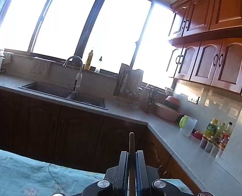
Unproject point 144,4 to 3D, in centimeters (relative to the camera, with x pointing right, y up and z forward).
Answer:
(29.2, 129.9, 175.5)

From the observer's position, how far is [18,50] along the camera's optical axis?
1.535 metres

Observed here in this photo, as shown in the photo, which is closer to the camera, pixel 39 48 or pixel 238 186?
pixel 238 186

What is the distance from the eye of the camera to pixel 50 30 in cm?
163.1

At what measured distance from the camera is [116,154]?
1252mm

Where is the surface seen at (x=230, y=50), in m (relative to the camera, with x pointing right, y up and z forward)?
(0.779, 0.380, 0.844)

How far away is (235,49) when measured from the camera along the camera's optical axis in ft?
2.582

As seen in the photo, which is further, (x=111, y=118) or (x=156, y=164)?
(x=111, y=118)

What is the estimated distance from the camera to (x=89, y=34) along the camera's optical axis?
1713 mm

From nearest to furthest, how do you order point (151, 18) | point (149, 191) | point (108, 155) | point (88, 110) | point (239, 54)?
point (149, 191) < point (239, 54) < point (88, 110) < point (108, 155) < point (151, 18)

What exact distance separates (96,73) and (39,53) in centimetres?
83.8

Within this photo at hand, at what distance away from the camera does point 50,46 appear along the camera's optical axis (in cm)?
167.3

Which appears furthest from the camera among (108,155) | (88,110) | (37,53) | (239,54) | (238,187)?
(37,53)

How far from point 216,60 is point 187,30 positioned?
503 mm

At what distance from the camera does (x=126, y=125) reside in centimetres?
121.4

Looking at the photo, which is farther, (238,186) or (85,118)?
(85,118)

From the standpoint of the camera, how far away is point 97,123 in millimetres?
1174

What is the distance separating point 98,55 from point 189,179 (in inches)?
60.98

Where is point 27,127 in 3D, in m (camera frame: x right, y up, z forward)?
(-0.786, -0.221, 1.073)

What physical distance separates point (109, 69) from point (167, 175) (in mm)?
1387

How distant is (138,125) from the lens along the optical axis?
1.229 m

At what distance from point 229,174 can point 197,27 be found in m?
1.198

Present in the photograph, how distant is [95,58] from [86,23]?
502 mm
